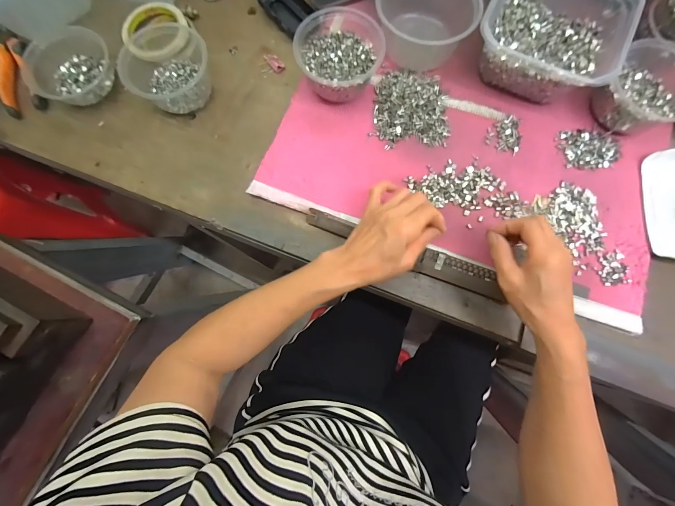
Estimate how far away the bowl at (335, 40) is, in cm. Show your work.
Endpoints: (339, 7), (339, 103)
Real span ≈ 13.4 cm
Span in pixels = 103 - 7 = 96 px
Focal length ≈ 290 px
Distance = focal length × real span / span in pixels = 290 × 13.4 / 96 = 40.5 cm
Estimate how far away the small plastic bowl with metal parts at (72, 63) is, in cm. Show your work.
Endpoints: (20, 69), (115, 69)
Real span ≈ 13.8 cm
Span in pixels = 115 - 20 = 95 px
Distance = focal length × real span / span in pixels = 290 × 13.8 / 95 = 42.1 cm
